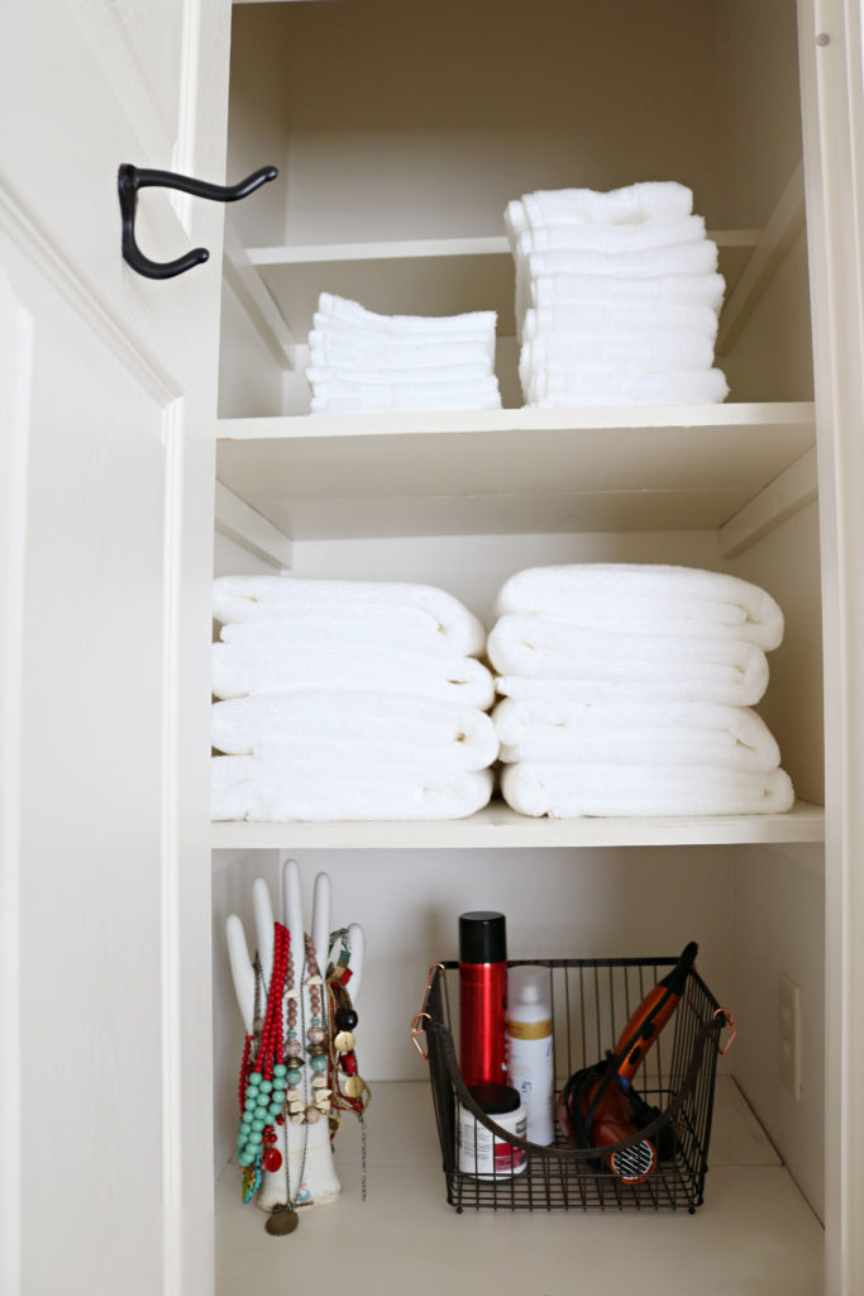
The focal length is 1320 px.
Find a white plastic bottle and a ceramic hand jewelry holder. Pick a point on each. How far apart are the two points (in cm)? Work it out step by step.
White plastic bottle: pixel (531, 1047), depth ≈ 124.6 cm
Ceramic hand jewelry holder: pixel (295, 1043), depth ≈ 118.2 cm
Difference in the image plane ≈ 21.7 cm
Depth difference = 124.6 − 118.2 = 6.4 cm
Total distance = √(difference in the image plane² + depth difference²) = √(21.7² + 6.4²) = 22.6 cm
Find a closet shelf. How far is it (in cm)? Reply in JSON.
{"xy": [528, 832], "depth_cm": 108.9}
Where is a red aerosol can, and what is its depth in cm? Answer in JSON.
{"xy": [482, 996], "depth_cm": 124.4}
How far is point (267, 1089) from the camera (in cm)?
116.7
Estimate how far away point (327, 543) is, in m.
1.535
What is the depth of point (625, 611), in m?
1.160
